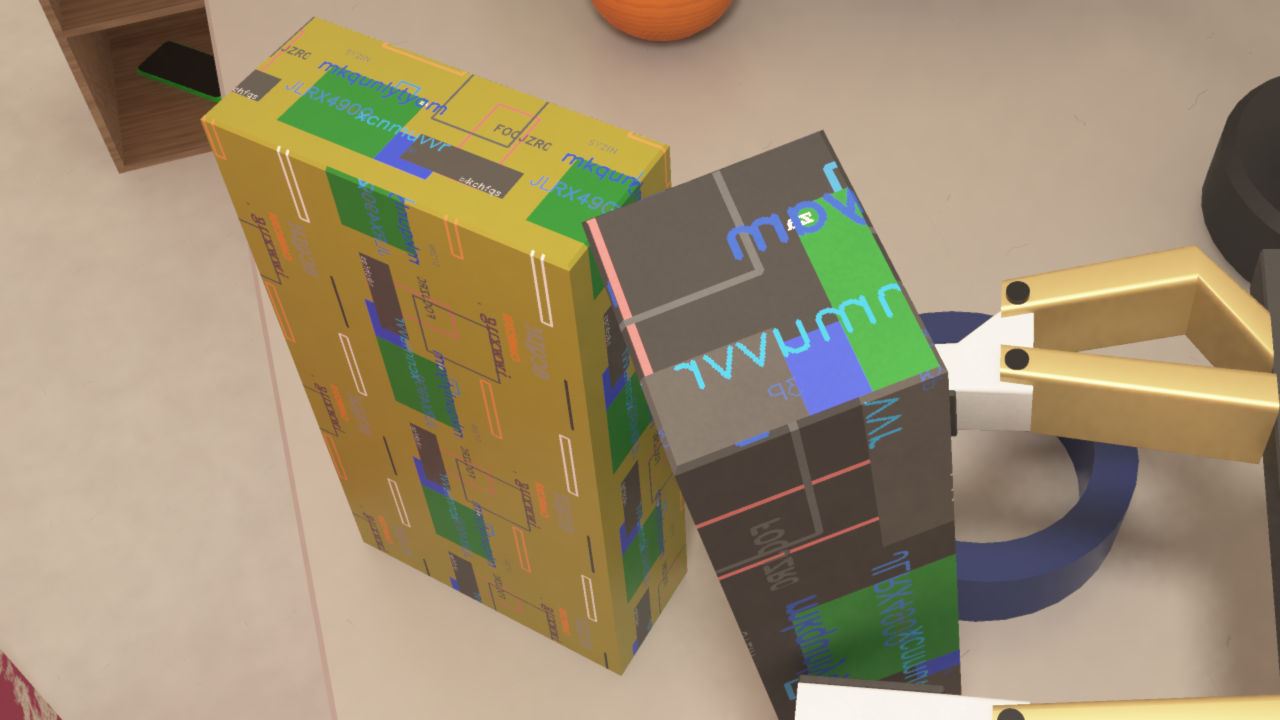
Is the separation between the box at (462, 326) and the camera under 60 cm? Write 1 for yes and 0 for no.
1

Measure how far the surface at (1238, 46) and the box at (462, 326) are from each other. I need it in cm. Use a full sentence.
The Euclidean distance from the surface at (1238, 46) to the box at (462, 326) measures 40.7 cm.

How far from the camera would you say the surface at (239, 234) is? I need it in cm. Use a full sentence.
In camera coordinates, the surface at (239, 234) has a depth of 172.2 cm.

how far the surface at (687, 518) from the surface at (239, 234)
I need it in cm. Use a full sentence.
The surface at (239, 234) lies at a distance from the surface at (687, 518) of about 138.3 cm.

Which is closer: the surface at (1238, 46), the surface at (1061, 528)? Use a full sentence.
Between the surface at (1238, 46) and the surface at (1061, 528), the lens is nearest to the surface at (1061, 528).

